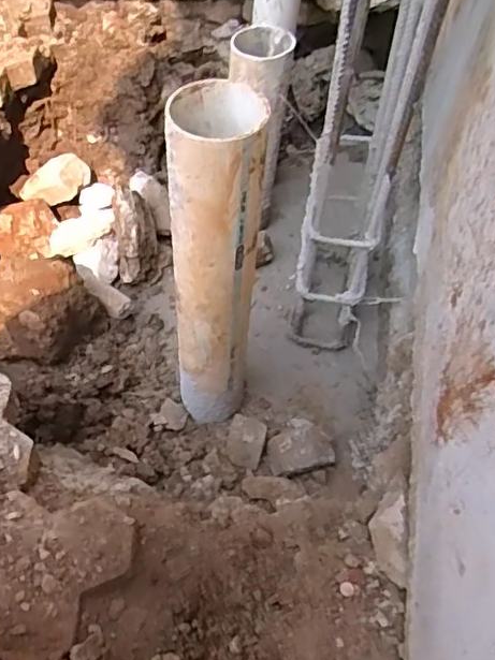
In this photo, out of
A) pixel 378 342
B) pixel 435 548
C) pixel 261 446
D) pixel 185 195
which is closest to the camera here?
pixel 435 548

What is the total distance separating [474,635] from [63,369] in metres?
0.813

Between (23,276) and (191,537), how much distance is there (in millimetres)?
555

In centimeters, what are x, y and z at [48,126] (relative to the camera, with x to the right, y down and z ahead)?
(-47.7, -48.7, 142.0)

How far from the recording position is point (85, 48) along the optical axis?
1351 millimetres

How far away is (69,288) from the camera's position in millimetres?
1069

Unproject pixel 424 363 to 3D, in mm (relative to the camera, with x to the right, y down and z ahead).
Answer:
(211, 42, 779)

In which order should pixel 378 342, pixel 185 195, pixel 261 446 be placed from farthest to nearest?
1. pixel 378 342
2. pixel 261 446
3. pixel 185 195

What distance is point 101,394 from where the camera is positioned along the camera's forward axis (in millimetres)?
1071

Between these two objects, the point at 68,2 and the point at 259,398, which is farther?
the point at 68,2

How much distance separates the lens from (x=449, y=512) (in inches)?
22.80

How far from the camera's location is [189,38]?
4.763 feet

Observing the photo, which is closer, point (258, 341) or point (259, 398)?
point (259, 398)

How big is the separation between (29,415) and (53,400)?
0.178 feet

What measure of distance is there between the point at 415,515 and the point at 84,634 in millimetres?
377

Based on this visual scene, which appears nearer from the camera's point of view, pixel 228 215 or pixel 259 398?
pixel 228 215

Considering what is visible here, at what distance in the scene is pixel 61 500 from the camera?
0.736m

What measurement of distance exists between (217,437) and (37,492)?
41.4 cm

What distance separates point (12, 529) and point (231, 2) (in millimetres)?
1225

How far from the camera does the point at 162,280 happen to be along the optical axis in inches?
51.34

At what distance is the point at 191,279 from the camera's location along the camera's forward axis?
82.6 centimetres

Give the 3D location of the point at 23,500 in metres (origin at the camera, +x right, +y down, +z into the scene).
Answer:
(-0.265, 0.202, 0.690)

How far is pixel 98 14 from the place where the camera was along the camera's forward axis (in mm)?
1376
